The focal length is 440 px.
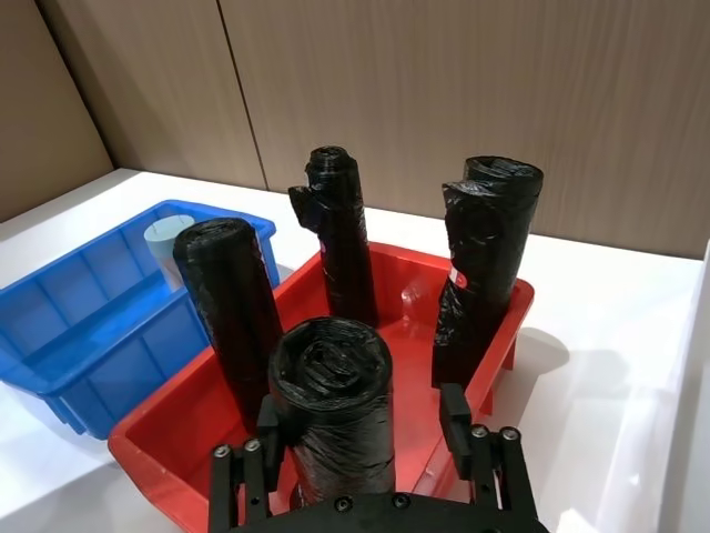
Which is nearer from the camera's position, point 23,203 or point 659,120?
point 659,120

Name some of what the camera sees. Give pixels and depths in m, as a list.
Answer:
- black roll [333,390]: 0.154 m

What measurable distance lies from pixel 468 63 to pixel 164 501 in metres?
0.429

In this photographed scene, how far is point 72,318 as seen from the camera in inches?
17.48

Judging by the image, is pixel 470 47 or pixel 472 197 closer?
pixel 472 197

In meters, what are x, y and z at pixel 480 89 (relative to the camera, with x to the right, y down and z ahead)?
(0.127, -0.176, 0.431)

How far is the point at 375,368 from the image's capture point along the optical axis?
0.513 feet

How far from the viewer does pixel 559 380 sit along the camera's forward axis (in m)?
0.327

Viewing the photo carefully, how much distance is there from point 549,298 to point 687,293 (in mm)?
114

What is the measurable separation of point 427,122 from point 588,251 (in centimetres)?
21.8

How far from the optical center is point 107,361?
31.4 centimetres

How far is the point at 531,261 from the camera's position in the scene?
1.478ft

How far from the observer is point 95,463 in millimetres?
315

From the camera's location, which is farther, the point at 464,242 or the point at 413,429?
the point at 413,429

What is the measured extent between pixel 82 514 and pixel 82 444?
58 millimetres

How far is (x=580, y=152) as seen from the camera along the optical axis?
1.365 feet

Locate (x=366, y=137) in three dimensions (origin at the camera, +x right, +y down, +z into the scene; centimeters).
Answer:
(1.7, -15.7, 52.8)

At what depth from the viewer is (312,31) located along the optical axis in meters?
0.487
